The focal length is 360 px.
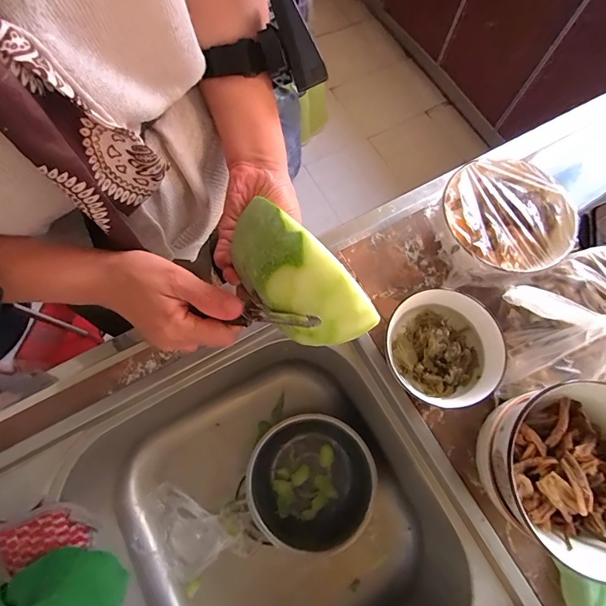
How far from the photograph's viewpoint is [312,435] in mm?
570

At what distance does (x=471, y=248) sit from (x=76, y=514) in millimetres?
511

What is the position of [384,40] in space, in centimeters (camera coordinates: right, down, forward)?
(37.7, -122.1, 166.5)

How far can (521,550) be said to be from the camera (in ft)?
1.24

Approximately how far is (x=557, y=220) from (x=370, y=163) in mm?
1234

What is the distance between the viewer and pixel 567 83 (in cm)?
112.7

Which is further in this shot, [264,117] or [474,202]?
[474,202]

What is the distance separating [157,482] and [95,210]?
448 millimetres

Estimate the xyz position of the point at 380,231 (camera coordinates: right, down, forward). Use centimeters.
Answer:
(10.4, -9.6, 48.4)

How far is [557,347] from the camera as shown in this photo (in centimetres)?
37.8

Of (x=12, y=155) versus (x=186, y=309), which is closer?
(x=12, y=155)

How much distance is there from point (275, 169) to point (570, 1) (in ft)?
4.21

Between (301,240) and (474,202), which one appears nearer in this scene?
(301,240)

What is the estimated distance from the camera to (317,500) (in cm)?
54.4

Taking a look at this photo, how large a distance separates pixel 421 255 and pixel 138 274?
1.149ft

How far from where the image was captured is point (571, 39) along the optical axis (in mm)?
1068

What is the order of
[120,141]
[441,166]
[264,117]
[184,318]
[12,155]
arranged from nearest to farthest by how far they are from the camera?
[12,155]
[120,141]
[184,318]
[264,117]
[441,166]

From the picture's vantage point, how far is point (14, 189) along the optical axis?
213 millimetres

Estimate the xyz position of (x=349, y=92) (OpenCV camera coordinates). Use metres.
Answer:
(0.200, -0.909, 1.544)

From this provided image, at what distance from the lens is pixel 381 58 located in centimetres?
163.6

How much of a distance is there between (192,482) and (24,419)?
0.800ft

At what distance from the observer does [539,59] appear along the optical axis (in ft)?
3.82

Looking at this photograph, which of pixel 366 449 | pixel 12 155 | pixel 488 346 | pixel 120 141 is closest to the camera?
pixel 12 155
